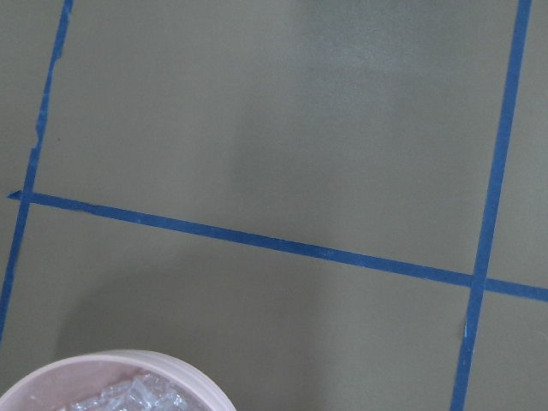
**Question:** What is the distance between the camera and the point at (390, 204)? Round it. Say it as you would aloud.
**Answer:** Thirty-three centimetres

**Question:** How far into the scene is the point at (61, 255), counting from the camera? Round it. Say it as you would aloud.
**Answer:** Thirty-six centimetres

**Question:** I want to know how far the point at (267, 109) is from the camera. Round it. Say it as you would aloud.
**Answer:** Thirty-five centimetres

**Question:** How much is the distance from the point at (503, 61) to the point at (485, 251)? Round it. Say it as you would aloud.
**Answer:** Sixteen centimetres

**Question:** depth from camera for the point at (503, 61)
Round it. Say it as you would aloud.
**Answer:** Thirty-three centimetres

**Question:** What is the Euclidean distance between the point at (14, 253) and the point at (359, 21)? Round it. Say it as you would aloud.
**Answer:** Thirty-seven centimetres

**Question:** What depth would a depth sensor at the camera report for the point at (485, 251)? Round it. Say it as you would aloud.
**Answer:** Thirty-two centimetres

